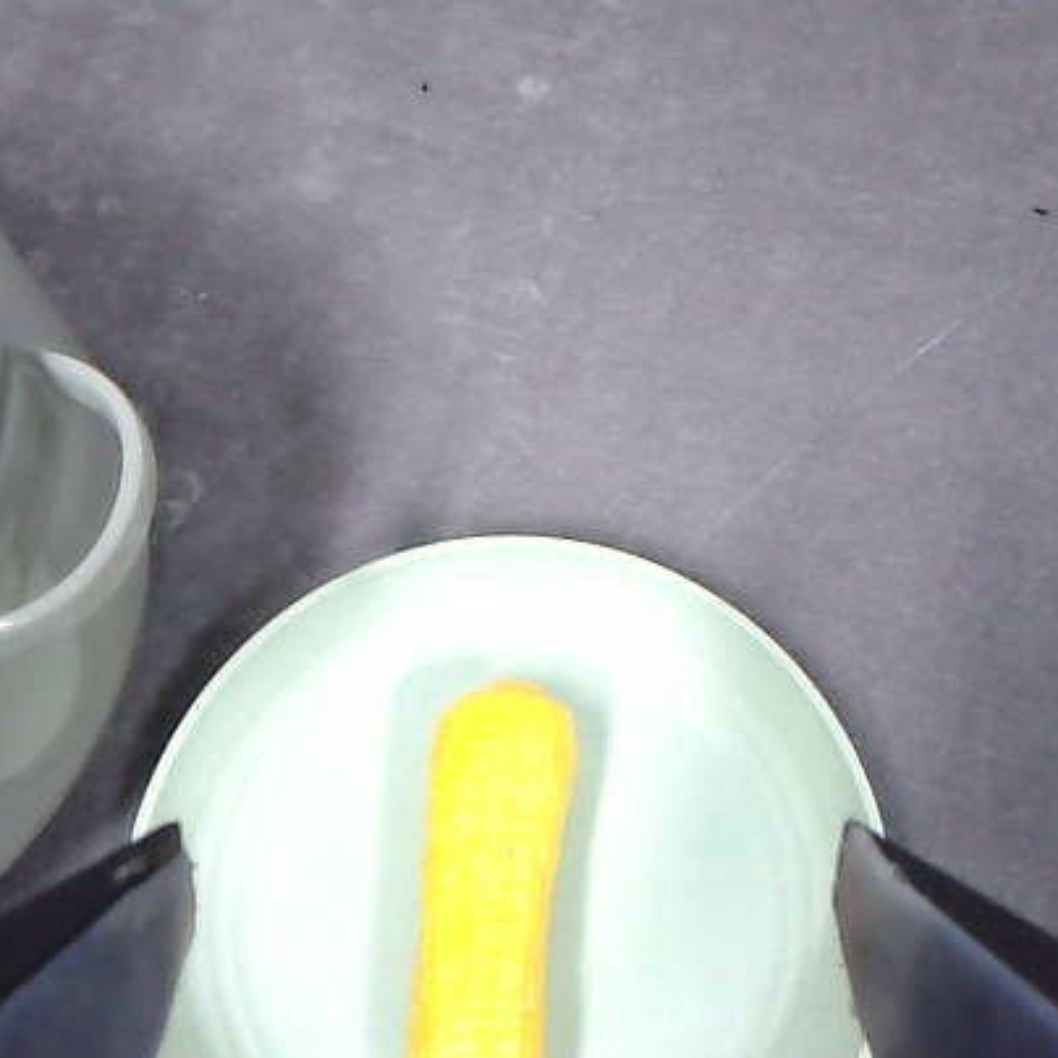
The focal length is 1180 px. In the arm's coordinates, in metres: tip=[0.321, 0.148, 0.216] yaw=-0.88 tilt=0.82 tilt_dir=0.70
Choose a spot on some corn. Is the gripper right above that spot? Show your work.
Corn: pixel (491, 928)
Spot straight below the gripper: (512, 1034)
Offset right in the picture ≈ -0.005 m
Offset up in the picture ≈ 0.025 m
Picture right, in the arm's axes = (cos(yaw), sin(yaw)) = (cos(-0.88), sin(-0.88)) = (0.637, -0.771)
Picture up, in the arm's axes = (-sin(yaw), cos(yaw)) = (0.771, 0.637)
Move = offset right × picture right + offset up × picture up = -0.005 × (0.637, -0.771) + 0.025 × (0.771, 0.637) = (0.016, 0.020) m
Target = tip + move = (0.321, 0.148) + (0.016, 0.020) = (0.337, 0.168) m
Length of the move = √(0.016² + 0.020²) = 0.026 m
Lined up (within 0.02 m)? 0.026 ≥ 0.02, so no
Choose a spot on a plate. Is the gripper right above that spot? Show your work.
Plate: pixel (731, 760)
Spot straight below the gripper: (512, 1034)
Offset right in the picture ≈ 0.063 m
Offset up in the picture ≈ 0.079 m
Picture right, in the arm's axes = (cos(yaw), sin(yaw)) = (cos(-0.88), sin(-0.88)) = (0.637, -0.771)
Picture up, in the arm's axes = (-sin(yaw), cos(yaw)) = (0.771, 0.637)
Move = offset right × picture right + offset up × picture up = 0.063 × (0.637, -0.771) + 0.079 × (0.771, 0.637) = (0.101, 0.002) m
Target = tip + move = (0.321, 0.148) + (0.101, 0.002) = (0.422, 0.150) m
Length of the move = √(0.101² + 0.002²) = 0.101 m
Lined up (within 0.02 m)? 0.101 ≥ 0.02, so no
